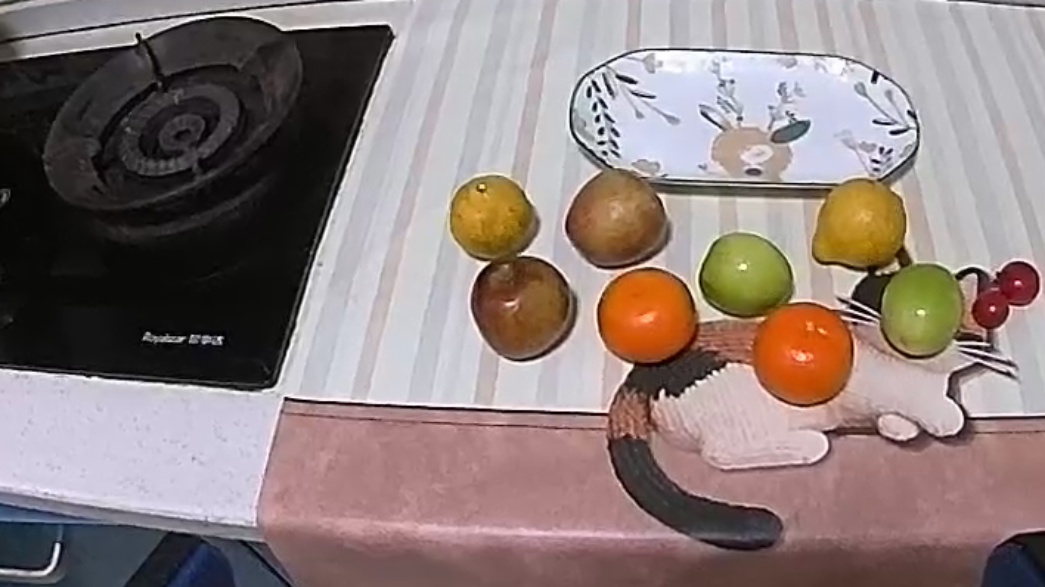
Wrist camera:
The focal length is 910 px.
If I add a logo on one half, which half keeps it off the stove at (x=111, y=213), right or left? Answer: right
Which image half, right or left, should the arm drop a lid in so it is on the other side from the plate at (x=726, y=120)? Answer: left
Where, right or left, would the plate at (x=726, y=120) be in a top-bottom flipped copy of the picture? Answer: right
Would the test x > width / 2 evaluate to true for the stove at (x=111, y=213)? Answer: no
